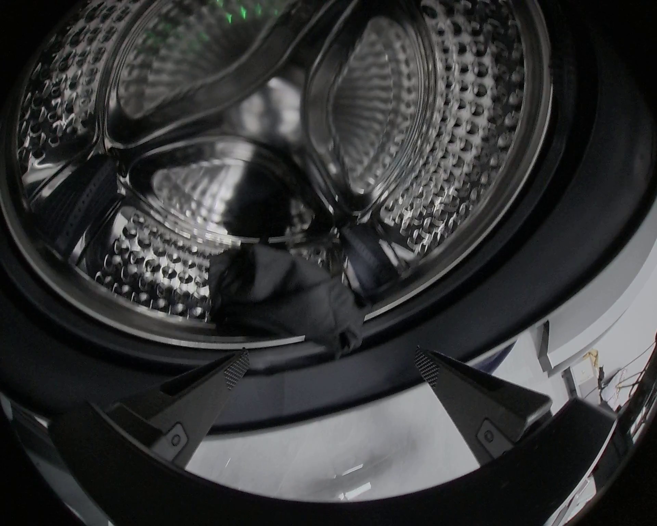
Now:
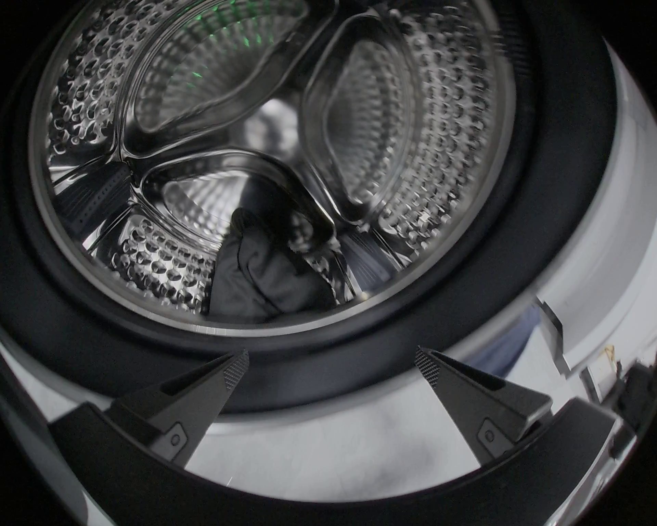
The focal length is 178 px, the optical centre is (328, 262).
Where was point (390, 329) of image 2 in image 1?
[391, 337]
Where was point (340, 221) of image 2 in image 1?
[340, 211]
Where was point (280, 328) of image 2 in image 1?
[283, 333]
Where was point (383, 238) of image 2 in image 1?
[383, 230]
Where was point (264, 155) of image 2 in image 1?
[261, 143]
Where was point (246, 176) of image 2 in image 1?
[242, 164]
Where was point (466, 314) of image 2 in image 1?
[466, 331]
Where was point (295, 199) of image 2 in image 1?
[293, 187]
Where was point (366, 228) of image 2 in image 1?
[367, 219]
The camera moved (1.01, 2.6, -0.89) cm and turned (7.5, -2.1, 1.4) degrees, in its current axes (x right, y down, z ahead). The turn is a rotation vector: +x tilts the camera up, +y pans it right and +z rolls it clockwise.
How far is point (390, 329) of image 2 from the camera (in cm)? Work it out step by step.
Match in image 1: (391, 337)
Lens distortion: small
Without the rotation = (391, 337) rotated by (-7.5, 2.1, -1.4) degrees = (405, 366)
Parallax in y = 366 − 329 = 37 px
Pixels from centre = 366 − 262 = 104 px
Depth = (focal length × move down − pixels from centre × move ahead) / parallax = (178 × 2.6 − 104 × (-0.89)) / 37 = (462.8 − (-92.56)) / 37 = 555.36 / 37 = 15.0 cm
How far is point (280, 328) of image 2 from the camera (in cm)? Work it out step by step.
Match in image 1: (283, 333)
Lens distortion: small
Without the rotation = (283, 333) rotated by (-7.5, 2.1, -1.4) degrees = (289, 362)
Parallax in y = 362 − 328 = 34 px
Pixels from centre = 362 − 262 = 100 px
Depth = (focal length × move down − pixels from centre × move ahead) / parallax = (178 × 2.6 − 100 × (-0.89)) / 34 = (462.8 − (-89)) / 34 = 551.8 / 34 = 16.2 cm
